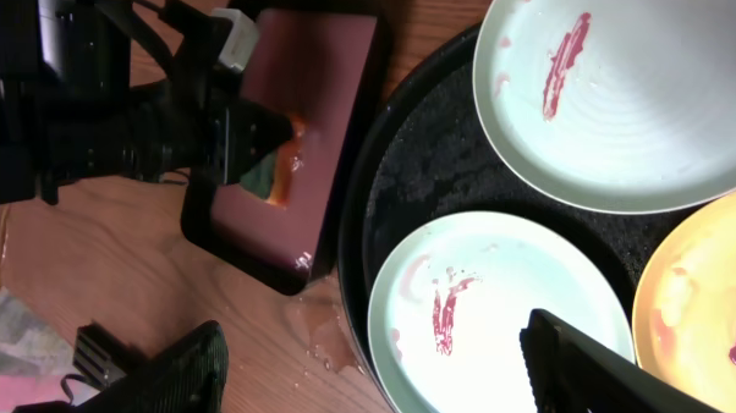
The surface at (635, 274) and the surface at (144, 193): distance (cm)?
About 56.1 centimeters.
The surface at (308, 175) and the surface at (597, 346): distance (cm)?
About 33.9 centimeters.
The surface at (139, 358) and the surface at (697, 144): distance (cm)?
About 64.5 centimeters.
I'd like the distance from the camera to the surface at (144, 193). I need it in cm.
About 54.0 centimeters.
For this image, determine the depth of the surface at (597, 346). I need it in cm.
About 7.3 centimeters.
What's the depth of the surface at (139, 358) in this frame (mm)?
About 543 millimeters.
